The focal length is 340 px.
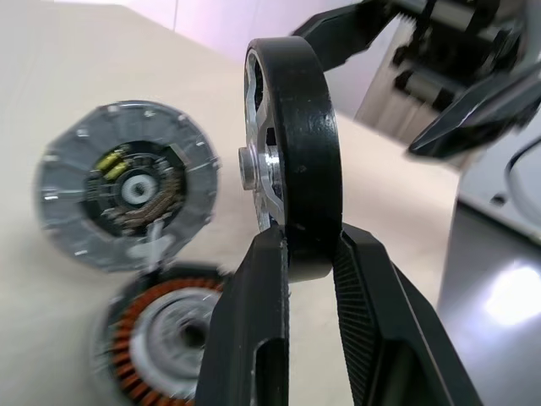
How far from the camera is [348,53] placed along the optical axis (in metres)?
0.171

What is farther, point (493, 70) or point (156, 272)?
point (156, 272)

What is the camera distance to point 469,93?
0.122 meters

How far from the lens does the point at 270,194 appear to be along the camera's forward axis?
4.59 inches

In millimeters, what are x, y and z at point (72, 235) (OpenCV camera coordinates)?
(-95, 14, 157)

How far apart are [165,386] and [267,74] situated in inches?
5.49

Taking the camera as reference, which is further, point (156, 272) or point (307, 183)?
point (156, 272)

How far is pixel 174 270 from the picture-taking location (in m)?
0.195

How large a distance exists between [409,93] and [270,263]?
14.8 cm

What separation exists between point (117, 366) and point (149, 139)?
0.357 ft

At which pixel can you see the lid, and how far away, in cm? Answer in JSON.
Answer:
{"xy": [127, 197], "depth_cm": 17.1}

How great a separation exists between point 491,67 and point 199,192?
0.522 feet

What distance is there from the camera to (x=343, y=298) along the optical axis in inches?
3.18

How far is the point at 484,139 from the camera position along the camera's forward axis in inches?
4.68

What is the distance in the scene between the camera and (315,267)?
0.305 ft

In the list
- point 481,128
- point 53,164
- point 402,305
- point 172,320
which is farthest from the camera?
point 172,320

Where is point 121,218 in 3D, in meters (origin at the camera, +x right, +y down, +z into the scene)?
(-0.078, 0.007, 0.172)

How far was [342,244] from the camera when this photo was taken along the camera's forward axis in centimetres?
8.4
